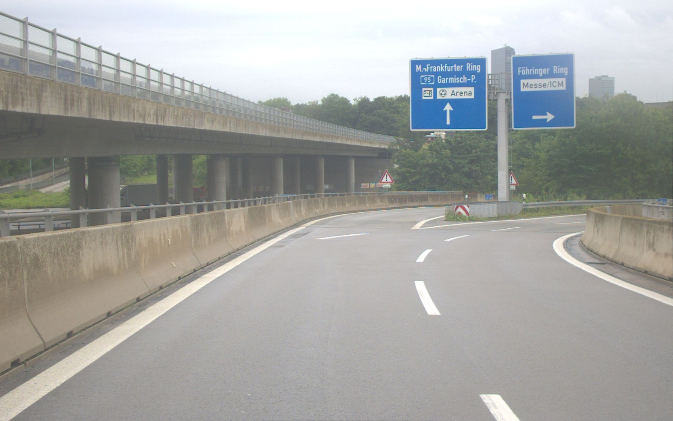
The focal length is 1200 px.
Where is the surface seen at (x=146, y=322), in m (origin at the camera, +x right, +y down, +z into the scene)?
(-2.17, 1.33, 13.87)

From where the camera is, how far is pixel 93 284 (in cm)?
1311

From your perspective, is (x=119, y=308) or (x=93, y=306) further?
(x=119, y=308)

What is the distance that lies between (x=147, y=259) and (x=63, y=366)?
20.3ft

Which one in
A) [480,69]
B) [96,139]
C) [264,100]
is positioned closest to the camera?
[96,139]

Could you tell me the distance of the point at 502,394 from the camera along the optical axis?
30.0 ft

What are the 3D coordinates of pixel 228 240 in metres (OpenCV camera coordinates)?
(-2.35, 0.76, 26.69)

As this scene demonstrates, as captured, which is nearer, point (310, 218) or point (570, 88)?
point (310, 218)

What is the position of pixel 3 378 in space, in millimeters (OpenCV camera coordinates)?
(-2496, 1290, 9060)

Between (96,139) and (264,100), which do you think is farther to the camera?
(264,100)

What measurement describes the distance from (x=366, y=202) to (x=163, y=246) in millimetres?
61832

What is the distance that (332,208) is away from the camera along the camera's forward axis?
68.5 m

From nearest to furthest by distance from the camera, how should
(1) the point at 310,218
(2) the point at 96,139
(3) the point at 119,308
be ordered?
(3) the point at 119,308, (2) the point at 96,139, (1) the point at 310,218

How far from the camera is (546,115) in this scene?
6999 cm

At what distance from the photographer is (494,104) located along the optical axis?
233ft

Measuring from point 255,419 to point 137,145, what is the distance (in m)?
43.2

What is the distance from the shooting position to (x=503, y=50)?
70.6 m

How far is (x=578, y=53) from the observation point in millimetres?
69150

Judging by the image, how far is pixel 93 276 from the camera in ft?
43.2

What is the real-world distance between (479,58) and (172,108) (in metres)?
36.3

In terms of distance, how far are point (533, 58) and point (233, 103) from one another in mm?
22228

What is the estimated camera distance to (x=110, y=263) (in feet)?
46.5

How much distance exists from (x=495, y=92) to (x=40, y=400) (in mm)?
63967
